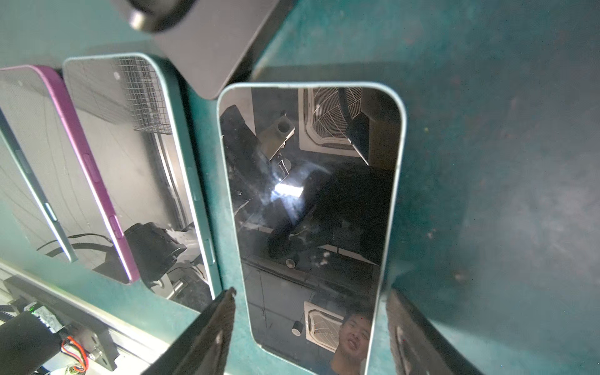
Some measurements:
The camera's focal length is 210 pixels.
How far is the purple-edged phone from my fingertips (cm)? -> approx. 17.6 centimeters
